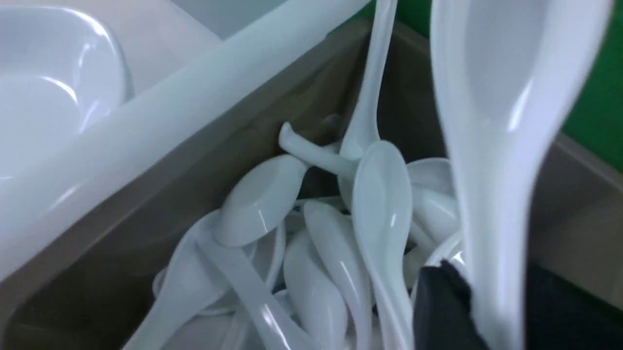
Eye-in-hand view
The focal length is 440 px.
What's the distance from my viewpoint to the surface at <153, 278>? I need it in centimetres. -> Roughly 25.8 centimetres.
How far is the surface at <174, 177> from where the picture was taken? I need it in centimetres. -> Roughly 22.5 centimetres.
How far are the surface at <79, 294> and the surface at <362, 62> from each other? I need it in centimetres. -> Roughly 23.2 centimetres.
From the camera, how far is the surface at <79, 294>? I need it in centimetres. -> Roughly 21.2 centimetres.
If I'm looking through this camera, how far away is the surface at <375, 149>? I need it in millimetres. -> Roughly 266 millimetres.
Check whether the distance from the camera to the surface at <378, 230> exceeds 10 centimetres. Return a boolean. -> True
